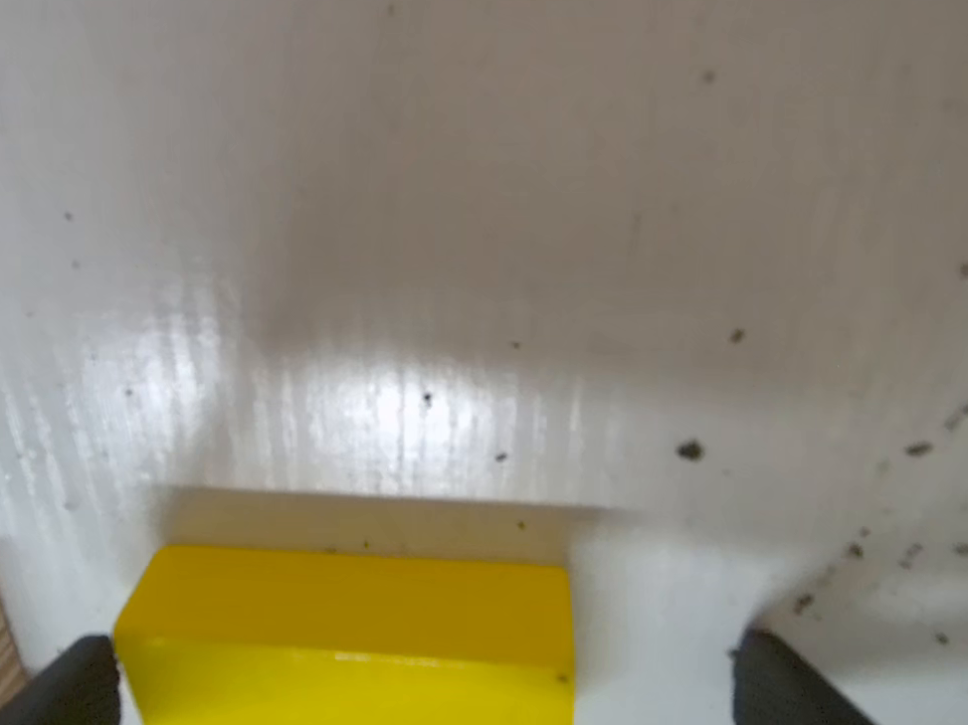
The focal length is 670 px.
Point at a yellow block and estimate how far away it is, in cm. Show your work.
Location: (373, 677)
Endpoints: (122, 665), (573, 692)
Apparent size = sqrt((573 - 122)^2 + (692 - 665)^2) = 452 px
Real size: about 5.9 cm
Depth = focal length * real size / apparent size = 670 * 5.9 / 452 = 8.7 cm
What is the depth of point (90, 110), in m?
0.075
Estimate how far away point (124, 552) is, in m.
0.102
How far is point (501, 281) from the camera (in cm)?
7.9
